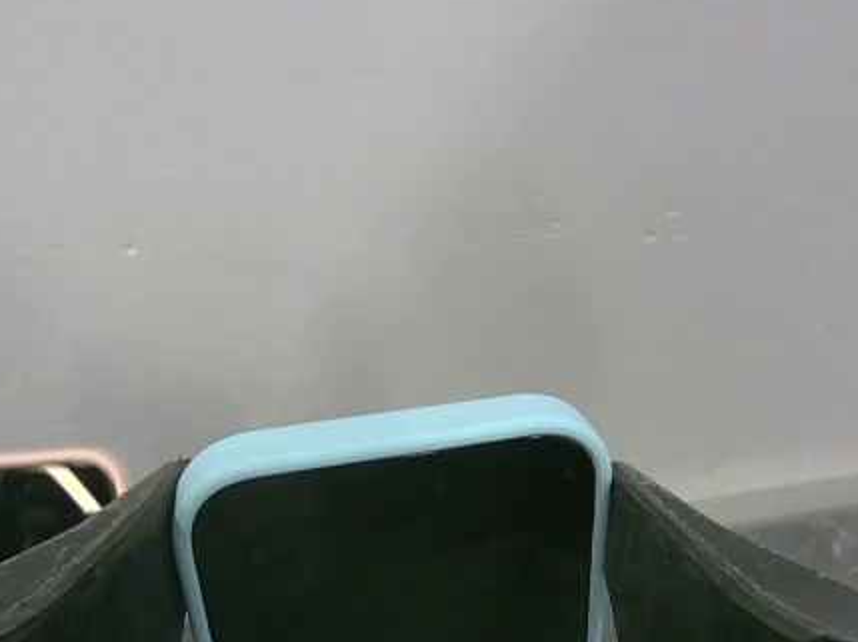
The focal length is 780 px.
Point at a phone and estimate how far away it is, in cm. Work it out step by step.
Position in the image: (391, 571)
Opposite edges: (191, 624), (601, 624)
Size in the image = 601 − 191 = 410 px
Physical size ≈ 7.5 cm
Distance from the camera = focal length × physical size / size in the image = 780 × 7.5 / 410 = 14.3 cm
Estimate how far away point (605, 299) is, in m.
0.369
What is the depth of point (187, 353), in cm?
34.8
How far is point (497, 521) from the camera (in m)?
0.133
